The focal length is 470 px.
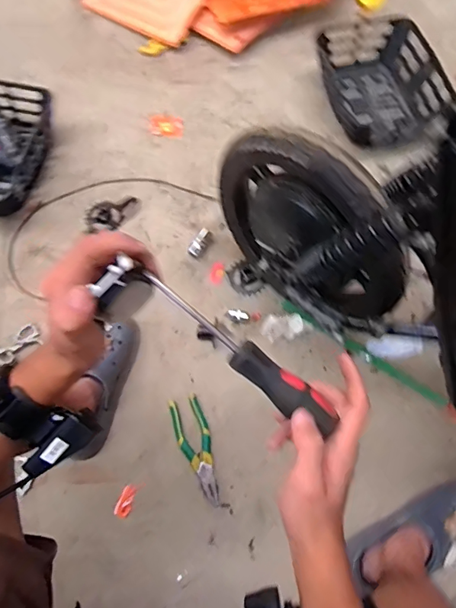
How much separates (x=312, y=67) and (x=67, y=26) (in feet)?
2.24

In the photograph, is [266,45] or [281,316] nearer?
[281,316]

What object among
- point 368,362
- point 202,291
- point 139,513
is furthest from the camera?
point 202,291

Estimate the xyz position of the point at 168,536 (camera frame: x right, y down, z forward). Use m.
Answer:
(-0.105, 0.408, 0.820)

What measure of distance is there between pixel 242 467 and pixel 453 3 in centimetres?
159.1

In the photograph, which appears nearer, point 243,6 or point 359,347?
point 359,347

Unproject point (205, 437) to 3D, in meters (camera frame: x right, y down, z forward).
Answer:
(-0.043, 0.250, 0.875)

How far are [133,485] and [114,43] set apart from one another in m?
1.11

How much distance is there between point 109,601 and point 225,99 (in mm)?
1135

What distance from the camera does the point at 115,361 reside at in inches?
34.98

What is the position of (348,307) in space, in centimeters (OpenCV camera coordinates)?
(21.1, 0.6, 81.7)

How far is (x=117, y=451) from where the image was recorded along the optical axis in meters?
0.87

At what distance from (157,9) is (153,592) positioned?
55.07 inches

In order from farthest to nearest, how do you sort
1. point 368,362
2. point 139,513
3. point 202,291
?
point 202,291 → point 368,362 → point 139,513

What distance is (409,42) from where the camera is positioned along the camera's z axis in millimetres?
1199

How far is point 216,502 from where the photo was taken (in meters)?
0.83

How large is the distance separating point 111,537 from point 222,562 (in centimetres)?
20.1

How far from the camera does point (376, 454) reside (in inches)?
34.67

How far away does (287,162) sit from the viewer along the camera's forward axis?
0.68 metres

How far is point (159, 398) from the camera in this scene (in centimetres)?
90.7

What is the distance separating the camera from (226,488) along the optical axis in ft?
2.78

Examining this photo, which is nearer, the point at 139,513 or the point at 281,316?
the point at 139,513

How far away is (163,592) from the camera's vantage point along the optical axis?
2.596ft
